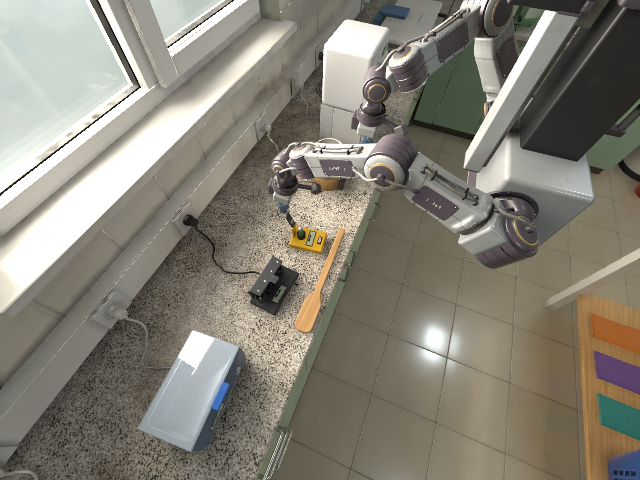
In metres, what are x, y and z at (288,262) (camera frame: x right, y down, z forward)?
(-0.103, 0.074, 0.985)

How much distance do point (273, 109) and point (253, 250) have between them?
63.4 cm

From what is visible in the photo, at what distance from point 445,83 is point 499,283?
153.0 centimetres

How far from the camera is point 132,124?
32.90 inches

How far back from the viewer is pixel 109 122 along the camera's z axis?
773mm

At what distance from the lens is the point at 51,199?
69.6 centimetres

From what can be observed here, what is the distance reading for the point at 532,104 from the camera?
605 mm

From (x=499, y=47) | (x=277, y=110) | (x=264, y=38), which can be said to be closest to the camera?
(x=499, y=47)

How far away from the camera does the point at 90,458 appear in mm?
698

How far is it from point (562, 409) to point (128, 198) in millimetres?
2123

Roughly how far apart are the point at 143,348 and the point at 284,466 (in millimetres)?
984

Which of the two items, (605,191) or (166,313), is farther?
(605,191)

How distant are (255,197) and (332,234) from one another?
1.074 feet

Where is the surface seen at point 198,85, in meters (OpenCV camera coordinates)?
(-0.384, -0.489, 0.953)

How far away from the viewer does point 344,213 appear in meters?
1.099

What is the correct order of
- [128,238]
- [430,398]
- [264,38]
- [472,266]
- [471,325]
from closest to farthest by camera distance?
[128,238]
[264,38]
[430,398]
[471,325]
[472,266]

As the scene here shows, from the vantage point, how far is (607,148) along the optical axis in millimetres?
2222

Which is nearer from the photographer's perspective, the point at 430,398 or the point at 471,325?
the point at 430,398

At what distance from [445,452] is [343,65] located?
5.688 feet

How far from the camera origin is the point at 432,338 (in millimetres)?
1718

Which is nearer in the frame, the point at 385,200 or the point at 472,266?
the point at 472,266

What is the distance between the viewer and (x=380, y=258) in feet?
6.524

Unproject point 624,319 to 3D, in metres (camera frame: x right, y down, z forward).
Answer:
(1.574, 0.411, 1.558)
